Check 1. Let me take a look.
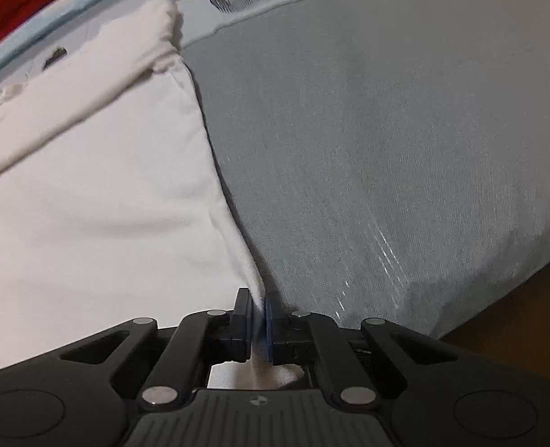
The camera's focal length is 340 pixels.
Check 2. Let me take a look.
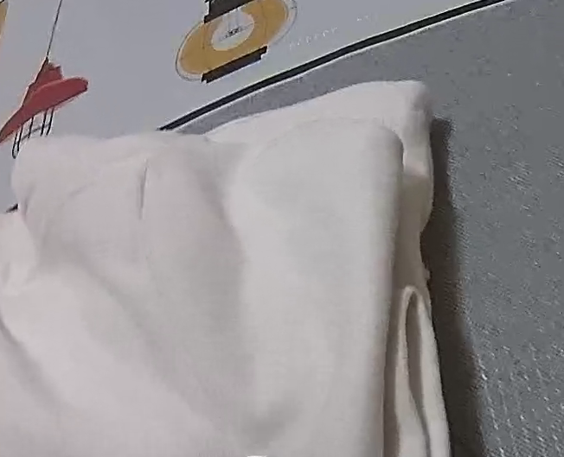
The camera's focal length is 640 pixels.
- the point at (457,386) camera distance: 18.4 cm
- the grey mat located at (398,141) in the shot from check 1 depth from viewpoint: 22.5 cm
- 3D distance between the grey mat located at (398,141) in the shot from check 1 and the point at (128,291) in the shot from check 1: 21.4 cm
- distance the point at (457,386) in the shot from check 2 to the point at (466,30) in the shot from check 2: 14.4 cm
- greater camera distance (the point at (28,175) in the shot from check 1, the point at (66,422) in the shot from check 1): the point at (28,175) in the shot from check 1
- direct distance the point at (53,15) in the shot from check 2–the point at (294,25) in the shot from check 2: 22.0 cm
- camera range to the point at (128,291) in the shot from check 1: 20.7 cm
